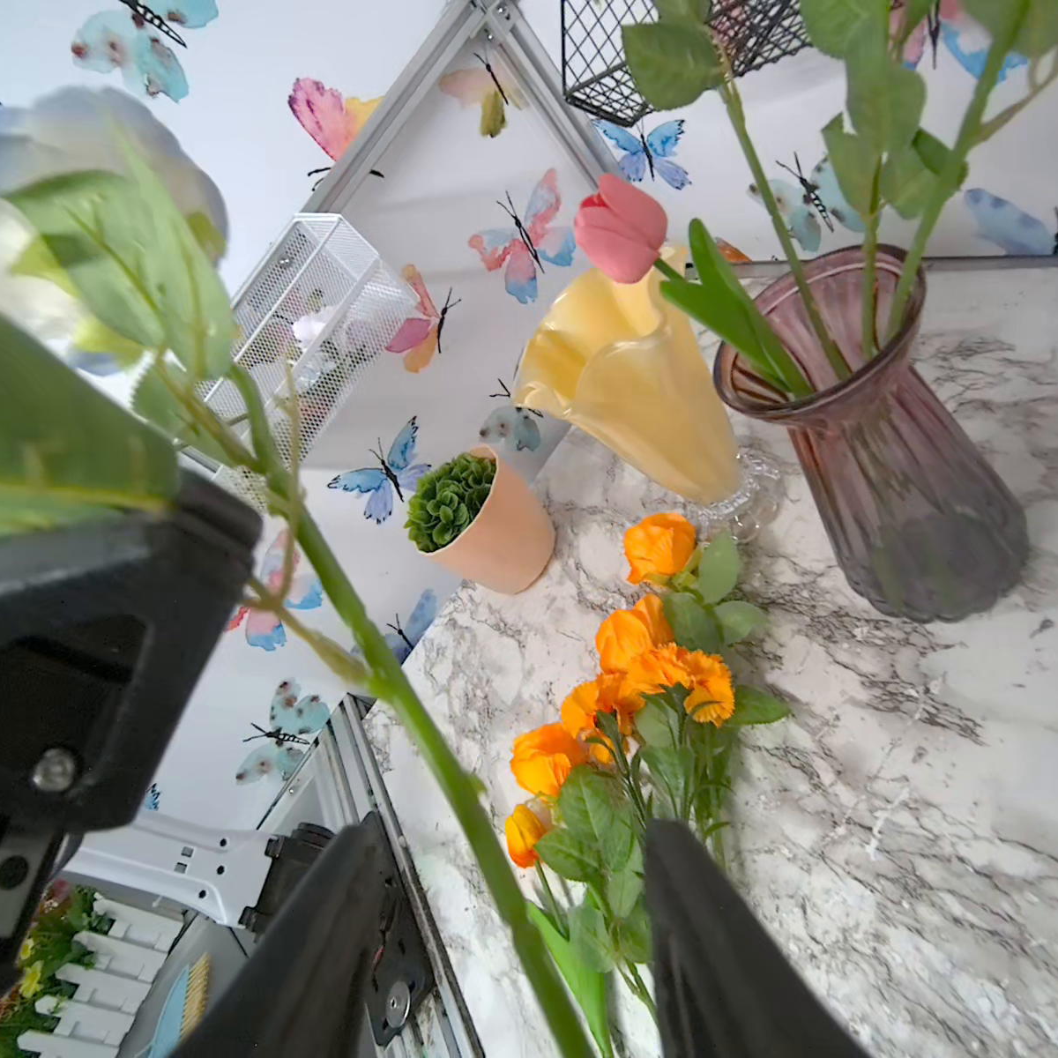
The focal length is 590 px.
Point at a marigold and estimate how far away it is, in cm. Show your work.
Position in the image: (664, 538)
Edge pixels: (625, 550), (695, 545)
Size in the image = sqrt((695 - 625)**2 + (550 - 545)**2) = 70 px
Actual size ~ 6.1 cm
Distance from the camera = focal length * actual size / size in the image = 590 * 6.1 / 70 = 51.4 cm
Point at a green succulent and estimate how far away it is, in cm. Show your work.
Position in the image: (447, 501)
Edge pixels: (419, 547), (474, 455)
Size in the image = sqrt((474 - 419)**2 + (547 - 455)**2) = 107 px
Actual size ~ 11.6 cm
Distance from the camera = focal length * actual size / size in the image = 590 * 11.6 / 107 = 64.0 cm
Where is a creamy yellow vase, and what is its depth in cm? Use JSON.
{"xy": [611, 365], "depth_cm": 38.8}
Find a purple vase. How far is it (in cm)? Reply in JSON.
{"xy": [923, 482], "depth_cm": 29.7}
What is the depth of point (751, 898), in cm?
37.7
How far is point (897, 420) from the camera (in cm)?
28.6
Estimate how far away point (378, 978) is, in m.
0.532
